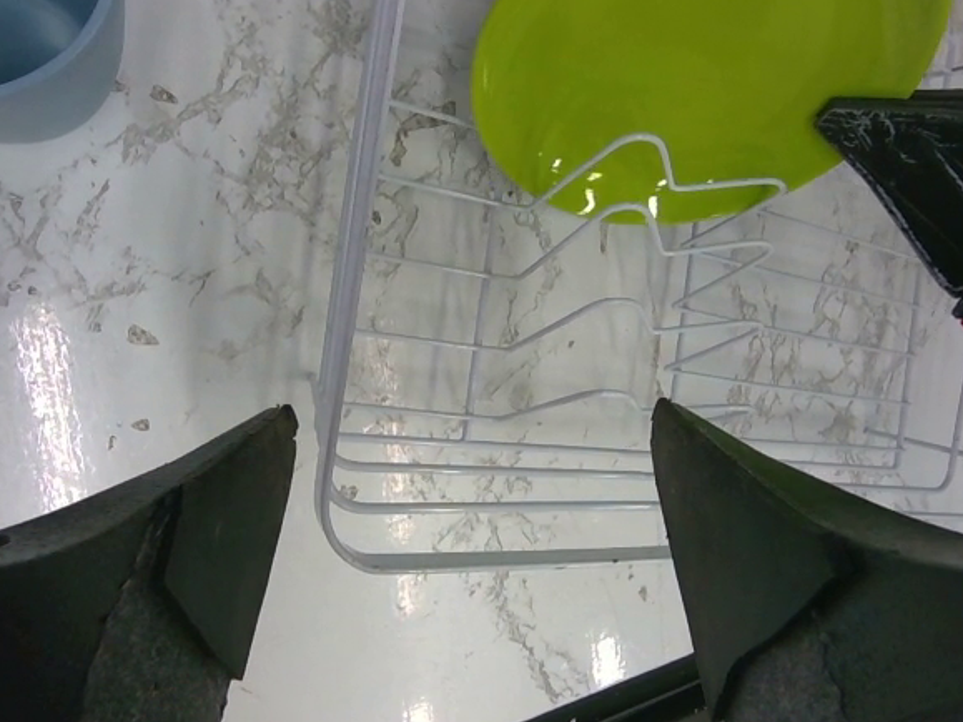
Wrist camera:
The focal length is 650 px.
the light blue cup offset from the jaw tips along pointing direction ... 142 millimetres.
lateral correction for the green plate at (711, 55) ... Right 82 millimetres.
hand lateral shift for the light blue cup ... Left 156 millimetres.
